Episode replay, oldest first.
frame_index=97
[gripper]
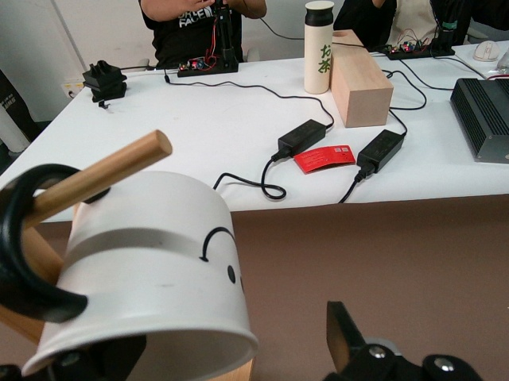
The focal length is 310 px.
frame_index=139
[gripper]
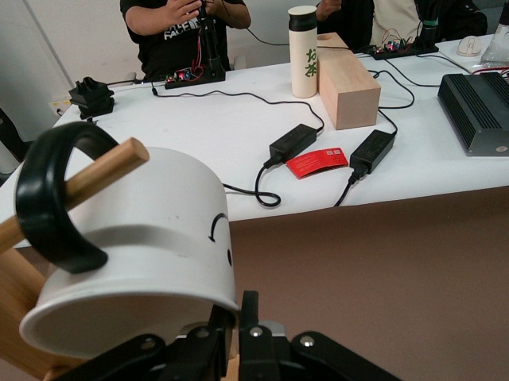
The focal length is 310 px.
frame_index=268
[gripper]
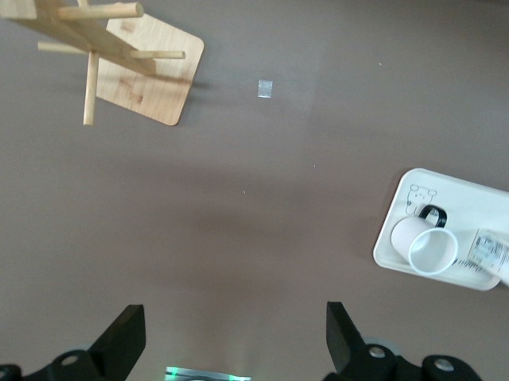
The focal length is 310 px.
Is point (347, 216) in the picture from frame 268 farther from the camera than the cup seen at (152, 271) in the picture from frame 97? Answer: yes
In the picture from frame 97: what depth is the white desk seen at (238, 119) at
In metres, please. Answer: roughly 0.760 m
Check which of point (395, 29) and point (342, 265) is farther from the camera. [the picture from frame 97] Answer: point (395, 29)
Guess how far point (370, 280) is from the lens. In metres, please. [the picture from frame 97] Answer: roughly 0.420 m
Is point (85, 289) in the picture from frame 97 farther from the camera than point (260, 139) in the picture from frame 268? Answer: no
